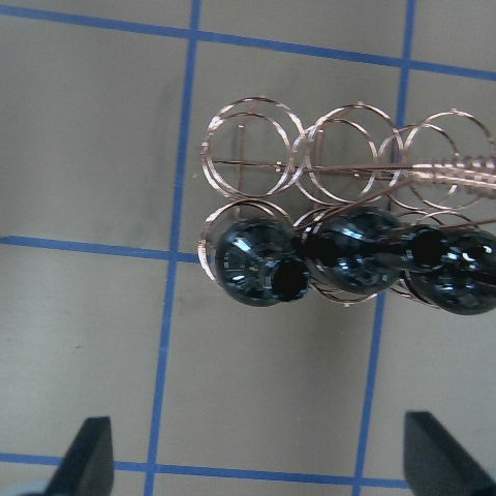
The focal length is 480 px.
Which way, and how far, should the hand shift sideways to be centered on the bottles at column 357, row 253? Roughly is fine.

90 millimeters right

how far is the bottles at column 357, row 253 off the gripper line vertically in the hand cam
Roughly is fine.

36 millimeters up

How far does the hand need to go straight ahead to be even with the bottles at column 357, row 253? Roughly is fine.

roughly 200 millimeters

